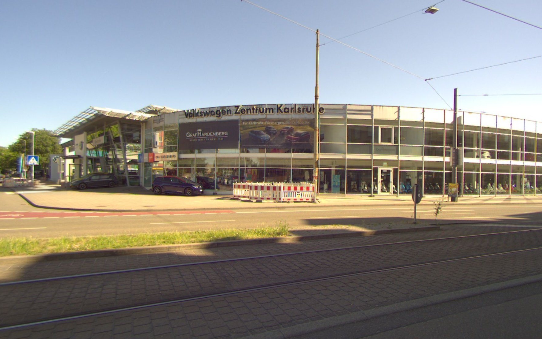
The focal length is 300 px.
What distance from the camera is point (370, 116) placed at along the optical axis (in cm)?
2491

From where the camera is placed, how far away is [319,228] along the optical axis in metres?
7.62

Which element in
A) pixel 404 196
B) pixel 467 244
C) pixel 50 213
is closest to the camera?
pixel 467 244

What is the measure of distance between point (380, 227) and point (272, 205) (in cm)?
839

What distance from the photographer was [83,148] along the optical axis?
36.0m

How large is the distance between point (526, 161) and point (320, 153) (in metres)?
21.5

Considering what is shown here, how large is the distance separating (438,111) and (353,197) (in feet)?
39.3

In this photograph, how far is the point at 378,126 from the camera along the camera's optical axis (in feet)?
80.7

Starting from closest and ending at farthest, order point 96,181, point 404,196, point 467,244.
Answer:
point 467,244 < point 404,196 < point 96,181

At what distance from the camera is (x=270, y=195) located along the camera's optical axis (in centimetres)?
1892

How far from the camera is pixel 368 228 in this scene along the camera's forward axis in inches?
322

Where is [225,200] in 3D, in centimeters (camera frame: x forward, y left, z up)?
(1746, 263, -175)

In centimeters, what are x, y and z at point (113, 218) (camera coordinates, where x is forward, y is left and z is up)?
(1033, 543, -164)

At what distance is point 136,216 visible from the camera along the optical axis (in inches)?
436

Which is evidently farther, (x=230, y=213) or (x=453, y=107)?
(x=453, y=107)

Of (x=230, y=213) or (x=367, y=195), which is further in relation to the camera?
(x=367, y=195)

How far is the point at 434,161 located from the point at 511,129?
1083 centimetres

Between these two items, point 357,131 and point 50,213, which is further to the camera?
point 357,131

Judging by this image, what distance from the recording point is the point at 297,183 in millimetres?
18952

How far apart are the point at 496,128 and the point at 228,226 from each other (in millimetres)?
32362

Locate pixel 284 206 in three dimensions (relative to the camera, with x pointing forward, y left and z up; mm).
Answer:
(15469, -686, -1856)

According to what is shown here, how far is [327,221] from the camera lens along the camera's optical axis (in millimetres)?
8769

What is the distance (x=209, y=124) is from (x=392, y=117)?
1541 centimetres
